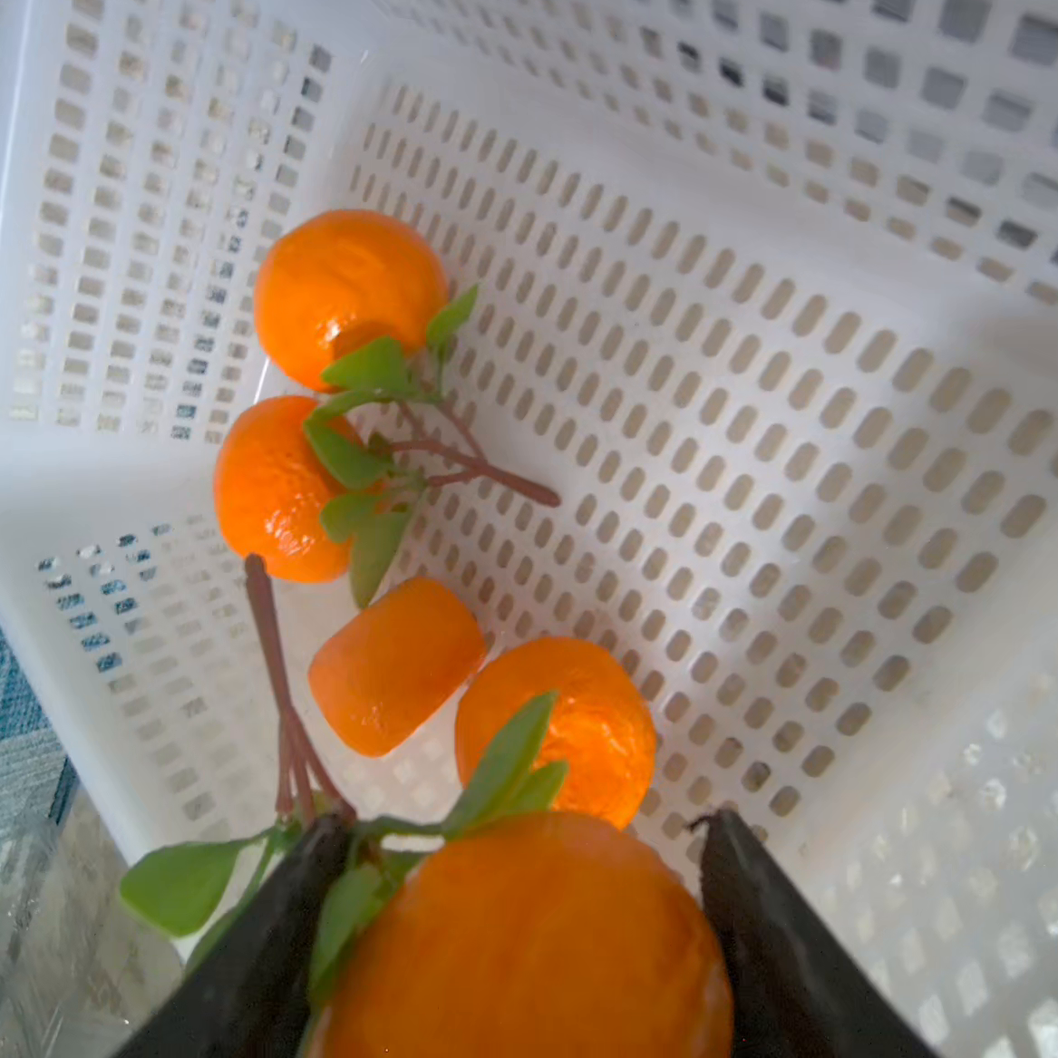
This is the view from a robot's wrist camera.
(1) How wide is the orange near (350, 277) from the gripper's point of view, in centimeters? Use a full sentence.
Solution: For the orange near (350, 277), the width is 3.9 cm.
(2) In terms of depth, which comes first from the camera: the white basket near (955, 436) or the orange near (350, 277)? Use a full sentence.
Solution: The nearer to the camera, of the white basket near (955, 436) and the orange near (350, 277), is the white basket.
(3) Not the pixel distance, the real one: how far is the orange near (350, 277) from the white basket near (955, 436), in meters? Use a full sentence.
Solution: A straight line from the orange near (350, 277) to the white basket near (955, 436) would be 0.166 m long.
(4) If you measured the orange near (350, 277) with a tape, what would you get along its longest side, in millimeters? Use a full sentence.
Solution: The longest visible dimension of the orange near (350, 277) is 61 mm.
